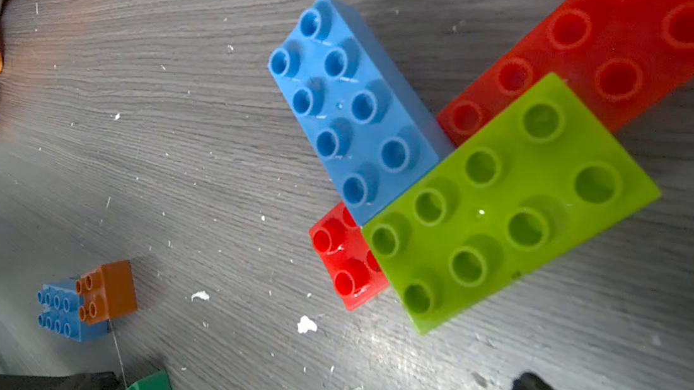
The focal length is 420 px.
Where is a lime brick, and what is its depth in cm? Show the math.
Location: (541, 181)
Endpoints: (384, 272), (609, 132)
Size in the image = √((609 - 384)² + (272 - 132)²) = 265 px
Physical size ≈ 6.0 cm
Distance = focal length × physical size / size in the image = 420 × 6.0 / 265 = 9.5 cm
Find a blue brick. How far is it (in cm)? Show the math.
Location: (377, 138)
Endpoints: (306, 136), (397, 69)
Size in the image = √((397 - 306)² + (136 - 69)²) = 113 px
Physical size ≈ 3.4 cm
Distance = focal length × physical size / size in the image = 420 × 3.4 / 113 = 12.6 cm
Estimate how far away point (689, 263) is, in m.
0.109
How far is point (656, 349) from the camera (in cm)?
11.3
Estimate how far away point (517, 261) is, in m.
0.095
